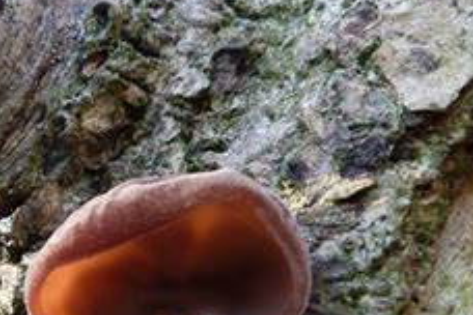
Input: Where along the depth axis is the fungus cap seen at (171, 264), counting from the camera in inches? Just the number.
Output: 11.2
